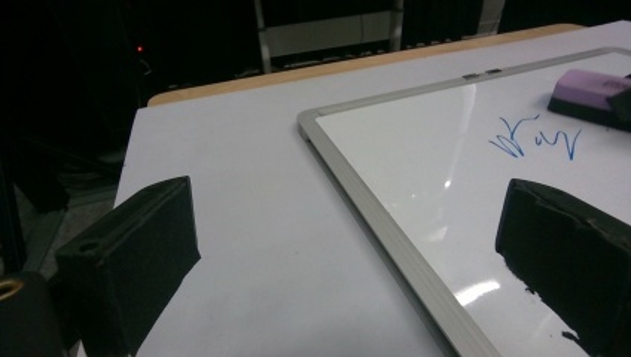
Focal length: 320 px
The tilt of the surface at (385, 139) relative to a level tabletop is 1°.
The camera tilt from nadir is 52°.
